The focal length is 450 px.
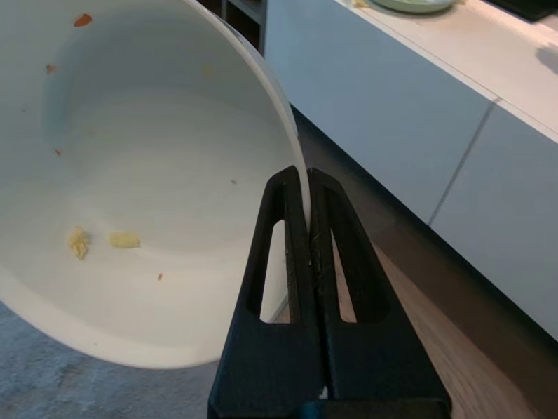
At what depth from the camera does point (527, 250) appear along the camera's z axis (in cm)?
74.9

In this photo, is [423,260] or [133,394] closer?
[133,394]

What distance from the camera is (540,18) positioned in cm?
85.9

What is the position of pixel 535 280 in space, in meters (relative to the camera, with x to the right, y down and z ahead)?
(0.425, 0.118, 0.763)

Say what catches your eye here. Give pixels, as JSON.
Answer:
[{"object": "dish", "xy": [97, 154]}]

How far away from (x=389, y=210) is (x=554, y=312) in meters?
0.408

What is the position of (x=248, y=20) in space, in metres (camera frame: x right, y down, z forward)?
(-0.088, -0.532, 1.255)

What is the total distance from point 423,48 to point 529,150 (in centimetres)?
24.2

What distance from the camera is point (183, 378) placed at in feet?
2.519

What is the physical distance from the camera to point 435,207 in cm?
87.9

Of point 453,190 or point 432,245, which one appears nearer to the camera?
point 453,190

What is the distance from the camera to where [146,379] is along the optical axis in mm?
762

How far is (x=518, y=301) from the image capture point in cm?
81.3

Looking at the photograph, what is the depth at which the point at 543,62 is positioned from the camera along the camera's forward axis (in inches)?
30.19

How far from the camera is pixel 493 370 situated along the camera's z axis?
2.789ft

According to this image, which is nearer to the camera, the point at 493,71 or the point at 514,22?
the point at 493,71

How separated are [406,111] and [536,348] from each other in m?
0.521

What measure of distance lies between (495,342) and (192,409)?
0.580m
